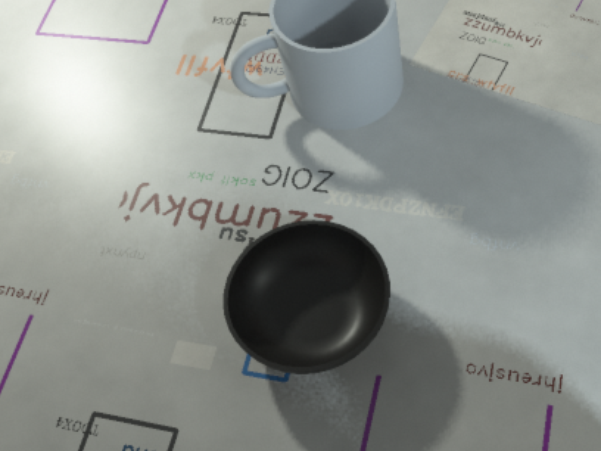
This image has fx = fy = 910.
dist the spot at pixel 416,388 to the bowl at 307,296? Looks like 91 mm.
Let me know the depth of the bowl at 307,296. The bowl at 307,296 sits about 581 mm away.
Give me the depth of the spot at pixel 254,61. Around 699 mm.
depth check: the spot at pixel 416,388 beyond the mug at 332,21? nope
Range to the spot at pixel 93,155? I'd estimate 675 mm.
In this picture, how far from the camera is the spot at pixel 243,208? It's about 629 mm away.
